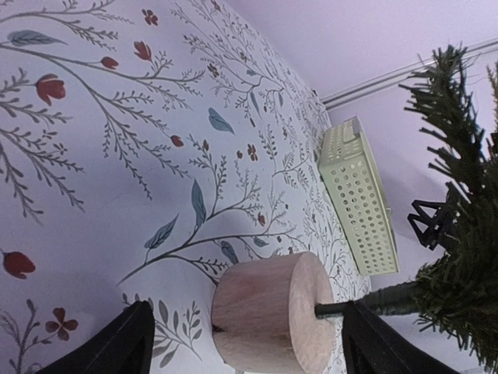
how far do I still have to push forward to be even with the basket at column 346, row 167
(in centimeters) Use a full sentence.
The forward distance from the fingertips along the gripper's axis to the basket is 30.1 centimetres.
Tell me the sideways distance I'd have to cover to line up with the basket. (in centimeters) Use a full sentence.
Measured sideways from the fingers, the position of the basket is 15.3 centimetres to the right.
How far do the arm's fingertips sit from the tree in centimeters? Use a full sentence.
Measured at the fingertips, my distance to the tree is 9.4 centimetres.
